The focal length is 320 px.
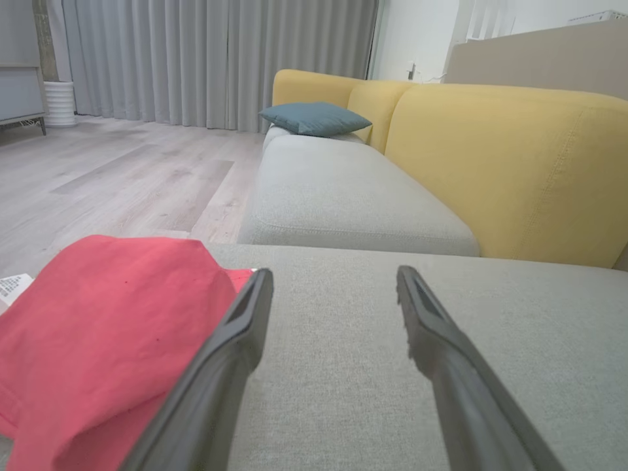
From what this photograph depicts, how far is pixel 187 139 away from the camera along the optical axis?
117.42 inches

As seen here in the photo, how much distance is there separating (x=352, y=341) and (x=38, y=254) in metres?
1.233

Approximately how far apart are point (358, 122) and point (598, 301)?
5.126 ft

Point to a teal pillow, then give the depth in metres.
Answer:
(313, 118), 1.726 metres

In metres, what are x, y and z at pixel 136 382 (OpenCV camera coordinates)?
(-0.101, 0.084, 0.181)

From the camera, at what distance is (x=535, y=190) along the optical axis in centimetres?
65.1

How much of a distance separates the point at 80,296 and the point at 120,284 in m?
0.033

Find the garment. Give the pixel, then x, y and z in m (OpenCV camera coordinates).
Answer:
(85, 327), at (-0.142, 0.057, 0.201)

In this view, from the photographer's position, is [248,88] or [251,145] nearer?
[251,145]

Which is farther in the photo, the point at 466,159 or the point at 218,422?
the point at 466,159

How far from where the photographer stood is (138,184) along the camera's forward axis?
1.770 metres

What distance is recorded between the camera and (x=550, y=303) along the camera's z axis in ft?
1.359

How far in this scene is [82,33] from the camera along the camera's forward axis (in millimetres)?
3215

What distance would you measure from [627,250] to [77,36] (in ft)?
14.607

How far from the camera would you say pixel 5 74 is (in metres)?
2.111

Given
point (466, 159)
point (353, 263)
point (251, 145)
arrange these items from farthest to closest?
point (251, 145)
point (466, 159)
point (353, 263)

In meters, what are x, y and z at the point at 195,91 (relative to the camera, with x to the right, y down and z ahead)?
(-1.246, -1.522, 3.501)

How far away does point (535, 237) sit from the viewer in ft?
2.208

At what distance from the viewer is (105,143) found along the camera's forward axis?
251.6 cm
